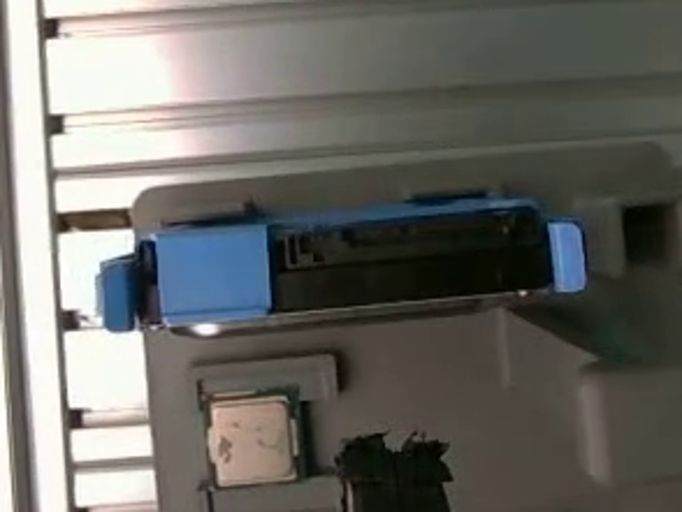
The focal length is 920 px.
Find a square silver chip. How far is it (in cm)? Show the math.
Position in the image: (251, 425)
Endpoints: (207, 441), (297, 437)
Apparent span = sqrt((297 - 207)^2 + (441 - 437)^2) = 90 px
Real span ≈ 3.4 cm
Depth = focal length * real span / apparent span = 920 * 3.4 / 90 = 34.8 cm
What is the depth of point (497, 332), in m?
0.364
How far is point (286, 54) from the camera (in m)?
0.374
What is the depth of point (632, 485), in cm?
22.8
